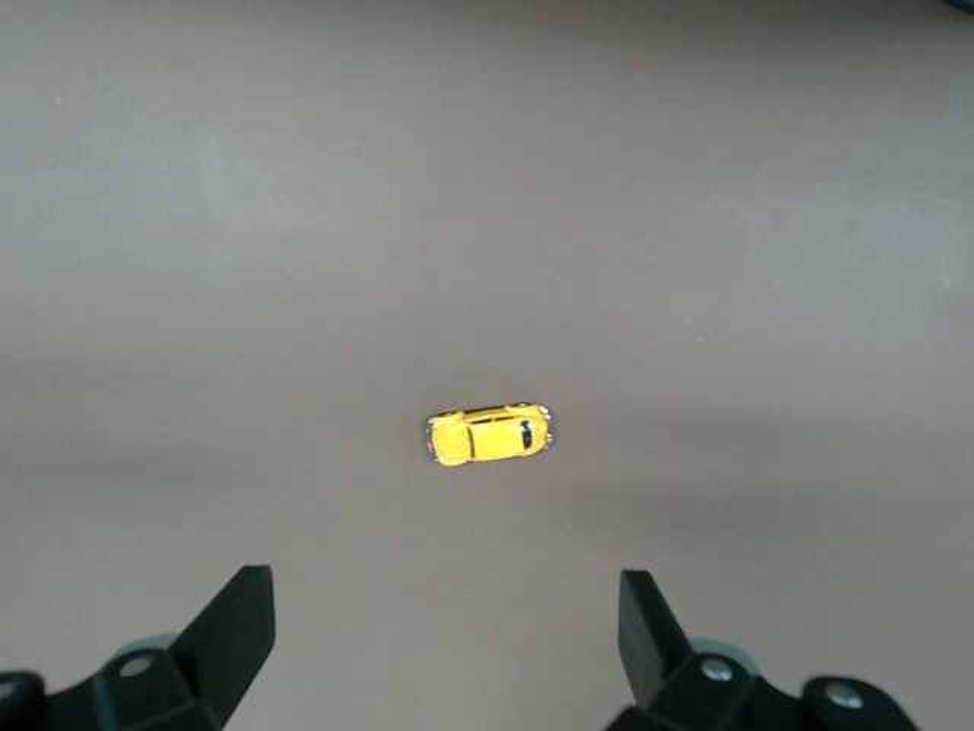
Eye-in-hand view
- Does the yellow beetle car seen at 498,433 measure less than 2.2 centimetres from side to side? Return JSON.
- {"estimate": false}
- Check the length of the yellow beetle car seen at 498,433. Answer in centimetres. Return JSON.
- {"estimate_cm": 10.8}
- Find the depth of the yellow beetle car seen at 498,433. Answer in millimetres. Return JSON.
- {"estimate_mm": 511}
